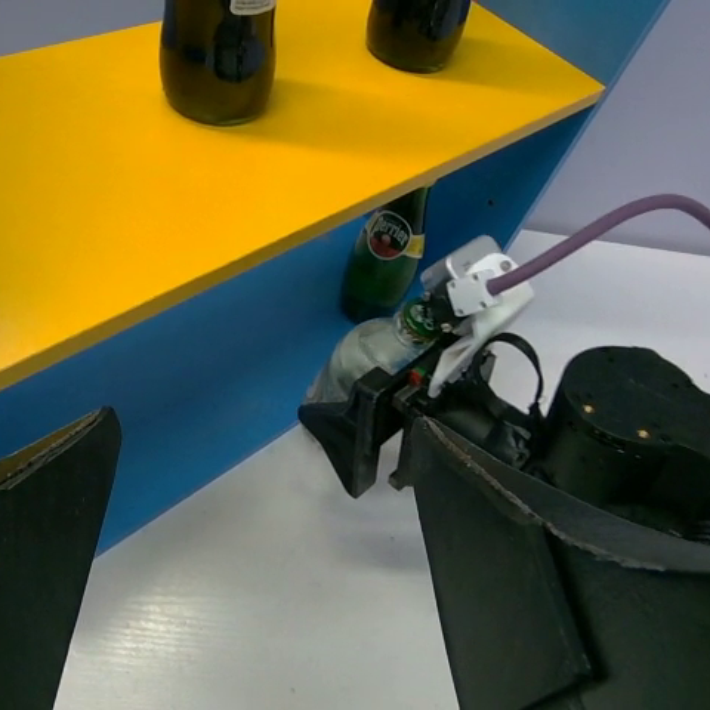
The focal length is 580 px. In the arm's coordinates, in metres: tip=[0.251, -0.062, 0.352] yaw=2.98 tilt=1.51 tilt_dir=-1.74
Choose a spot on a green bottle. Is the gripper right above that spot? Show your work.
Green bottle: pixel (388, 250)
Spot straight below the gripper: (195, 652)
Error right in the image ~ 0.131 m
Error up in the image ~ 0.313 m
Image right, in the arm's axes = (cos(yaw), sin(yaw)) = (cos(2.98), sin(2.98)) = (-0.987, 0.161)
Image up, in the arm's axes = (-sin(yaw), cos(yaw)) = (-0.161, -0.987)
Move = error right * image right + error up * image up = 0.131 * (-0.987, 0.161) + 0.313 * (-0.161, -0.987) = (-0.180, -0.288) m
Goal = tip + move = (0.251, -0.062) + (-0.180, -0.288) = (0.071, -0.350) m
Distance to move = sqrt((-0.180)**2 + (-0.288)**2) = 0.340 m
Lined up (within 0.02 m)? 0.340 >= 0.02, so no
